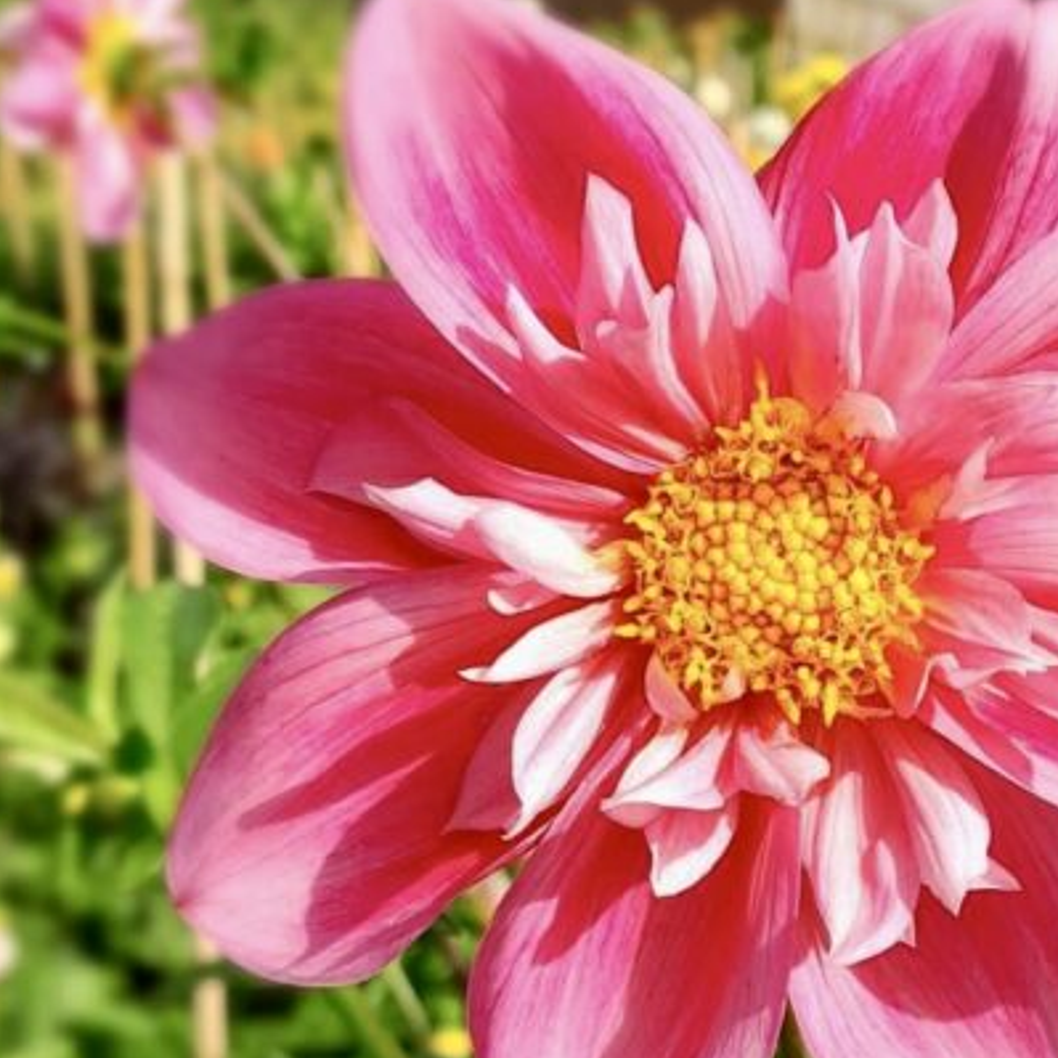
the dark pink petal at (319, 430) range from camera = 22.7 cm
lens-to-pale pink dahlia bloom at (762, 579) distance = 23.2 cm
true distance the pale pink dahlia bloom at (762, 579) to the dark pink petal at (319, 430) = 3.7 cm
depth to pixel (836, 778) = 23.3 cm
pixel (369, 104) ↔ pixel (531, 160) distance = 1.5 cm
